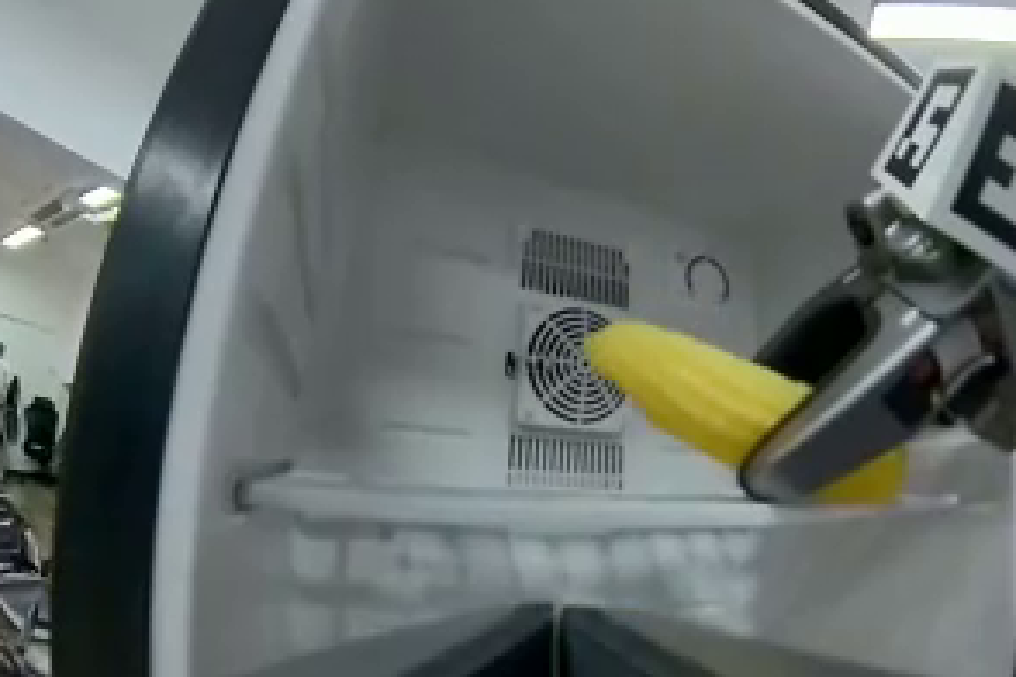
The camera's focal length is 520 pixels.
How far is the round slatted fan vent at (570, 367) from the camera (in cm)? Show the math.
Physical size ≈ 8.8 cm
Edges: (560, 309), (582, 428)
Size in pixels = √((582 − 560)² + (428 − 309)²) = 121 px
Depth = focal length × physical size / size in pixels = 520 × 8.8 / 121 = 37.8 cm
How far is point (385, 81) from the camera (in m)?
0.288
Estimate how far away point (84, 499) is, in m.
0.082
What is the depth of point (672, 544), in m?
0.384
